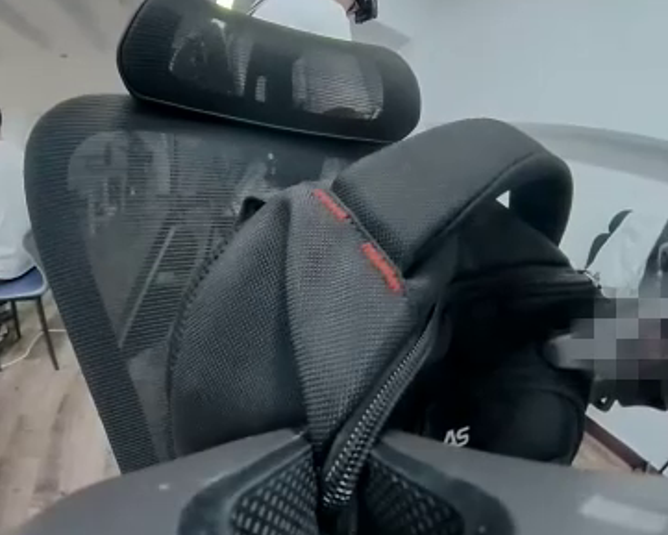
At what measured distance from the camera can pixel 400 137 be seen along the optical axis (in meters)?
0.374

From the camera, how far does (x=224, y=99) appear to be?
25.9 cm

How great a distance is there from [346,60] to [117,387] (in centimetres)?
45.4

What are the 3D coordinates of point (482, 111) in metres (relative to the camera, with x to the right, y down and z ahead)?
(0.942, -1.002, 1.560)

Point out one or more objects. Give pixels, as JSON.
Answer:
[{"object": "red-trimmed carry handle", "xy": [445, 195]}, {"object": "bag", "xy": [341, 306]}]

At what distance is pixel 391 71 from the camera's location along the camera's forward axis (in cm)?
33.6

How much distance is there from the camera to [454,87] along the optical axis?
171.5 cm

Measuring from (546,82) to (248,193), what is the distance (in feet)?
5.922

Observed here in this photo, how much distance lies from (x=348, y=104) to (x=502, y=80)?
69.01 inches

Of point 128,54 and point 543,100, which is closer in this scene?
point 128,54

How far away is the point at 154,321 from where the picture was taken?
9.12 inches

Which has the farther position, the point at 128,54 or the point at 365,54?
the point at 365,54

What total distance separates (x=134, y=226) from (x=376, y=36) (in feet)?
8.198

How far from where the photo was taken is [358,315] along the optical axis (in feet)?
0.318

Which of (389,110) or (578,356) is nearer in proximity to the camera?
(578,356)

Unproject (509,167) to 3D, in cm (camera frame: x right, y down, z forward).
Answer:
(8.2, -4.8, 11.6)

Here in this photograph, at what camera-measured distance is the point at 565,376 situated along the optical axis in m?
0.161

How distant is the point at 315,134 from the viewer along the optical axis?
328mm
